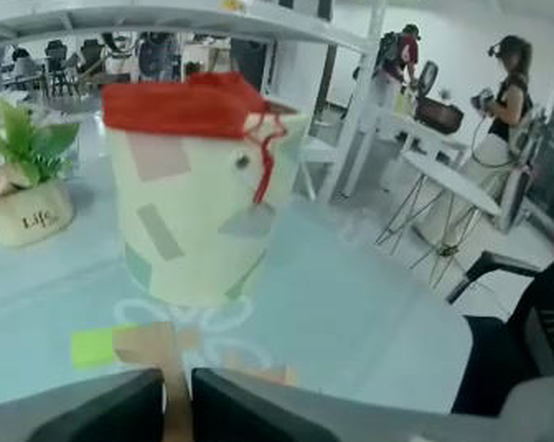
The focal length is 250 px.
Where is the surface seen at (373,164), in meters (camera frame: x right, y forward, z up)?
(1.165, 3.119, 0.672)

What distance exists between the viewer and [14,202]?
0.18 m

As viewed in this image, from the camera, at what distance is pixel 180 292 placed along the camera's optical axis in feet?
0.72

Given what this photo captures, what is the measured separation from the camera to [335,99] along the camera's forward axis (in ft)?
15.58

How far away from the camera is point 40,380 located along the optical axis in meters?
0.11

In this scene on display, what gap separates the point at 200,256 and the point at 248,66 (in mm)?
1427

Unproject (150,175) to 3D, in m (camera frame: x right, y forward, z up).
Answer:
(-0.085, 0.156, 0.034)

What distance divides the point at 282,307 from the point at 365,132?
207.3 cm

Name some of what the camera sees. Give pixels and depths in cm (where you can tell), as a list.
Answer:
- green block (91, 348): 15.2 cm
- red-lined cream container (180, 230): 18.1 cm
- tan block (175, 411)
- flower pot (32, 215): 20.8 cm

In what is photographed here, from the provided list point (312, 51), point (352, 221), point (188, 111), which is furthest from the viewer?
point (352, 221)

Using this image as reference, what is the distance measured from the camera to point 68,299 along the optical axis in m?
0.18

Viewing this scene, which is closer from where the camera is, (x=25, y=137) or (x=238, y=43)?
(x=25, y=137)

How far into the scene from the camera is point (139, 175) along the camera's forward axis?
0.16 meters

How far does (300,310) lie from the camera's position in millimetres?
278

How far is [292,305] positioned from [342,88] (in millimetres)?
5073

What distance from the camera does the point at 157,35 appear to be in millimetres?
958

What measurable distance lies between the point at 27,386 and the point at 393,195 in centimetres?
293.2

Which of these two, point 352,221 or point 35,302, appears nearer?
point 35,302
